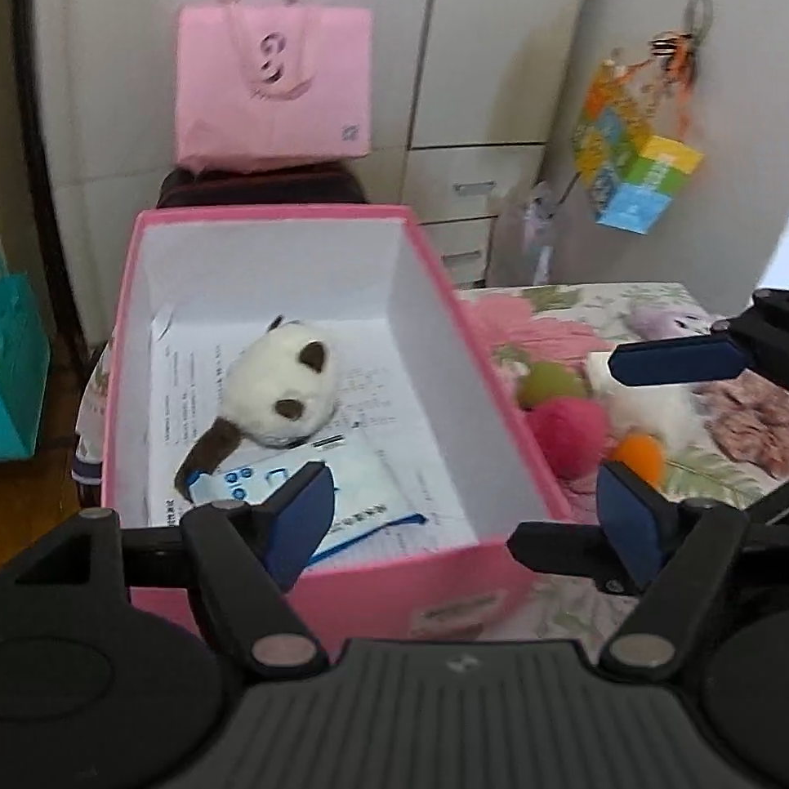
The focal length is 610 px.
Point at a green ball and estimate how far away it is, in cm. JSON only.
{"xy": [544, 382], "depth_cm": 44.3}
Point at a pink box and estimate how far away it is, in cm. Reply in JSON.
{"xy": [208, 275], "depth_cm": 43.1}
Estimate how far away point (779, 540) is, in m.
0.086
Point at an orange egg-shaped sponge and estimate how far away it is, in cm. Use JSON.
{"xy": [635, 445], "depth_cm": 41.1}
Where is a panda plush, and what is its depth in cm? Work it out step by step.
Position in the image: (281, 390)
Edge pixels: (223, 386), (286, 449)
Size in pixels = √((286 − 223)² + (449 − 386)²) = 89 px
Physical size ≈ 5.6 cm
Depth = focal length × physical size / size in pixels = 610 × 5.6 / 89 = 38.4 cm
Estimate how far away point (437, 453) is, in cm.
41.2
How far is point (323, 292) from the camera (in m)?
0.476
